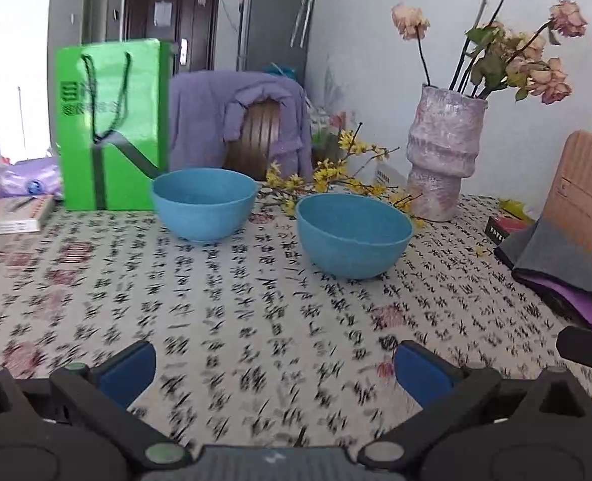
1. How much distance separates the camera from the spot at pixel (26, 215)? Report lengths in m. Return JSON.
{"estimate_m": 0.466}
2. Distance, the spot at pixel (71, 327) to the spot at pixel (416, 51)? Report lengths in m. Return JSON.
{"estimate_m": 1.518}
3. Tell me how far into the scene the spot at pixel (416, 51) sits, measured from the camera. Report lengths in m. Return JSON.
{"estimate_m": 1.342}
